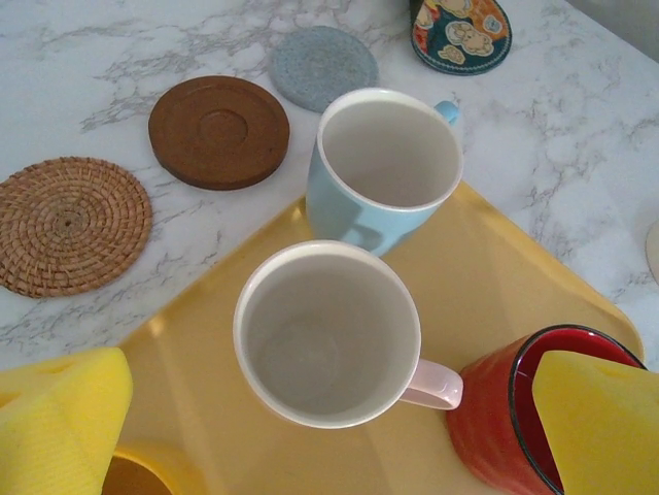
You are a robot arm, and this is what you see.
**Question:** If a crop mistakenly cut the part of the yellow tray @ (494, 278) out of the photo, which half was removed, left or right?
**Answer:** Right

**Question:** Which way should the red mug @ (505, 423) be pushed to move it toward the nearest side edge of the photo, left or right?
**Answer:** Right

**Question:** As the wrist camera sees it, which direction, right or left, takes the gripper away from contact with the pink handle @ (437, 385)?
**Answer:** Left

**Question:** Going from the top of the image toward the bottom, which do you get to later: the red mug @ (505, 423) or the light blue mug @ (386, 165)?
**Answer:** The red mug

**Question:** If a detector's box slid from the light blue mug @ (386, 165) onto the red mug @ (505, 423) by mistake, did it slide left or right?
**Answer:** Right

